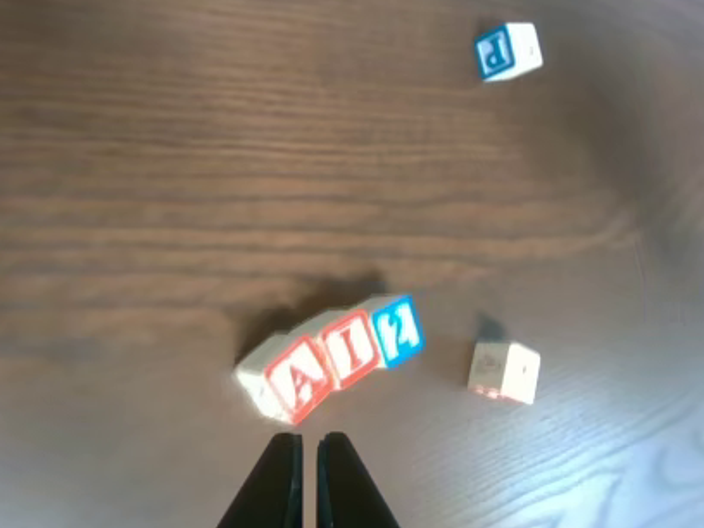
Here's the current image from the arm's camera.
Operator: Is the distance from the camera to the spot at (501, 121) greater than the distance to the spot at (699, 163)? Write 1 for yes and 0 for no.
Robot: 0
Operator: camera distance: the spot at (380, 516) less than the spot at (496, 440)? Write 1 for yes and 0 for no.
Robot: 1
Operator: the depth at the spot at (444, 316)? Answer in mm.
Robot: Approximately 360 mm
